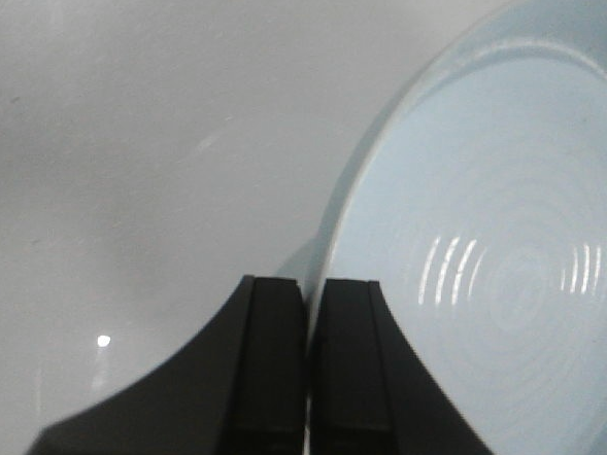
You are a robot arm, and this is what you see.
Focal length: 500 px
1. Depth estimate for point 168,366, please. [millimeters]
81
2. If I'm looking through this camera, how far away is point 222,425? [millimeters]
69
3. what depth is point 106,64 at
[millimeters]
193
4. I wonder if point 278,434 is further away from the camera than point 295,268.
No
